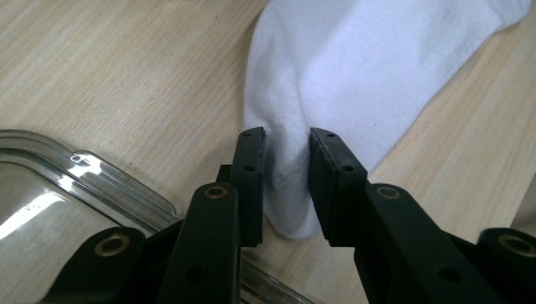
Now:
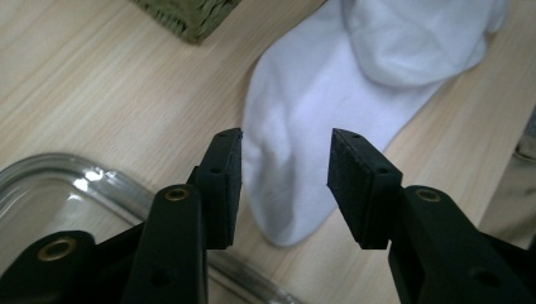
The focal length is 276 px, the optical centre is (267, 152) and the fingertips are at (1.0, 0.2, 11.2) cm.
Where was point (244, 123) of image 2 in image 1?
[246, 91]
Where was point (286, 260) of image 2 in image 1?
[296, 254]
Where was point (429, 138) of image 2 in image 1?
[461, 110]
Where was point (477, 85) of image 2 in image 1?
[518, 46]
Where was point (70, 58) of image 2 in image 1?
[22, 10]
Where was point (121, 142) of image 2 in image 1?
[94, 116]
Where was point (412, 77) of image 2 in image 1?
[449, 32]
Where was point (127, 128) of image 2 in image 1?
[99, 99]
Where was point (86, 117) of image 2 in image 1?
[48, 85]
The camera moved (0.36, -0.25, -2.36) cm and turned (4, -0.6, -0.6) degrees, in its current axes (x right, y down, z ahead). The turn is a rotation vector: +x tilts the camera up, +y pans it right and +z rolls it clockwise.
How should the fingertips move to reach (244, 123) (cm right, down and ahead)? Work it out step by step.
In image 1: (246, 91)
Lens distortion: small
Corrected for the turn = (246, 91) rotated by (-4, 0.6, 0.6) degrees = (250, 111)
Shift in y = 111 - 123 = -12 px
Pixels from centre = 111 - 152 = -41 px
Depth = (focal length * move down - pixels from centre * move ahead) / shift = (276 * (-0.25) - (-41) * (-2.36)) / (-12) = (-69 - 96.76) / (-12) = -165.76 / (-12) = 13.8 cm
Right of the camera = (x - centre x) * depth / focal length = (244 - 267) * 13.8 / 276 = -1.2 cm
Down from the camera = (y - centre y) * depth / focal length = (123 - 152) * 13.8 / 276 = -1.5 cm
Offset = (right, down, depth) - fingertips = (-1.2, -1.5, 13.8) - (1.0, 0.2, 11.2) = (-2.2, -1.7, 2.6) cm
Between the fingers? no
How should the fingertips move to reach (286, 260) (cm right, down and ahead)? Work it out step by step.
In image 1: (296, 254)
Lens distortion: small
Corrected for the turn = (296, 254) rotated by (-4, 0.6, 0.6) degrees = (299, 277)
Shift in y = 277 - 260 = 17 px
Pixels from centre = 277 - 152 = 125 px
Depth = (focal length * move down - pixels from centre * move ahead) / shift = (276 * (-0.25) - 125 * (-2.36)) / 17 = (-69 - (-295)) / 17 = 226 / 17 = 13.3 cm
Right of the camera = (x - centre x) * depth / focal length = (286 - 267) * 13.3 / 276 = 0.9 cm
Down from the camera = (y - centre y) * depth / focal length = (260 - 152) * 13.3 / 276 = 5.2 cm
Offset = (right, down, depth) - fingertips = (0.9, 5.2, 13.3) - (1.0, 0.2, 11.2) = (-0.1, 5.0, 2.1) cm
Between the fingers? no
